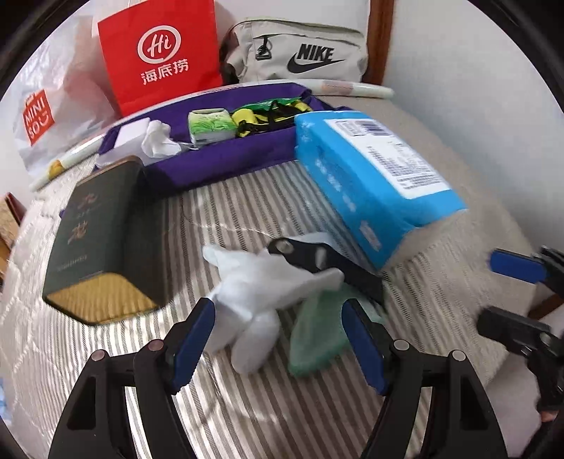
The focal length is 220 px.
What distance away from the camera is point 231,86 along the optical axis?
30.8 cm

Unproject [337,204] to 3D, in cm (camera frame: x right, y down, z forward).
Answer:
(5.1, -3.5, 17.9)

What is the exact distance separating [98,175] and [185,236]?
0.332 ft

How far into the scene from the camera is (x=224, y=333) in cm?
11.5

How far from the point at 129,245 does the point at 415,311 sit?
20.6 cm

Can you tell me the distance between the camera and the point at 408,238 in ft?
0.372

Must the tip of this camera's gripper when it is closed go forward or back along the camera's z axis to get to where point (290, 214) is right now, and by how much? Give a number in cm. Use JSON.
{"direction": "forward", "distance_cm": 5.8}

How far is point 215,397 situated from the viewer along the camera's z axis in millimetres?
108

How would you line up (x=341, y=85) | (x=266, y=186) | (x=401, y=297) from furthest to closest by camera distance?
(x=341, y=85)
(x=266, y=186)
(x=401, y=297)

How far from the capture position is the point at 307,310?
12.4 cm

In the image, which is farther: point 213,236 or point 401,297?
point 213,236

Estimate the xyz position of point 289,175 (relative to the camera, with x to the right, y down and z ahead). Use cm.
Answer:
(1.2, -7.3, 21.9)

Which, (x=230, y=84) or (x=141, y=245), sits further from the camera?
(x=230, y=84)

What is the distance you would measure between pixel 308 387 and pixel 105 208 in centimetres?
17.4

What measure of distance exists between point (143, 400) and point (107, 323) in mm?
127

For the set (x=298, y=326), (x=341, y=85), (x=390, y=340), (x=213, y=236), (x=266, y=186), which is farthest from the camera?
(x=341, y=85)

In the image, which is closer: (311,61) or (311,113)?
(311,113)

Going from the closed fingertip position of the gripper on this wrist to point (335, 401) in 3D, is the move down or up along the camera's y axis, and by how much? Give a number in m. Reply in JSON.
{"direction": "down", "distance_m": 0.063}

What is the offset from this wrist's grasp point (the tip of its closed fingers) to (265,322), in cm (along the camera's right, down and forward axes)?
(-0.6, 0.5, -2.4)

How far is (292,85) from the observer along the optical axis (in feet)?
1.032

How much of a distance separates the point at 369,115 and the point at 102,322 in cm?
50.0

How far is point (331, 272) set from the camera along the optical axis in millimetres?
116

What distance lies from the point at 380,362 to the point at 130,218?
0.516 ft

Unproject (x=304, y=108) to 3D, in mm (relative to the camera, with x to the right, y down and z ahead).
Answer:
(33, -175, 236)

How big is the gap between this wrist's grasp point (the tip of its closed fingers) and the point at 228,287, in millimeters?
37

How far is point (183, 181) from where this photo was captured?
19.1 centimetres

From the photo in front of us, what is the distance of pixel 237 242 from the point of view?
0.172 metres
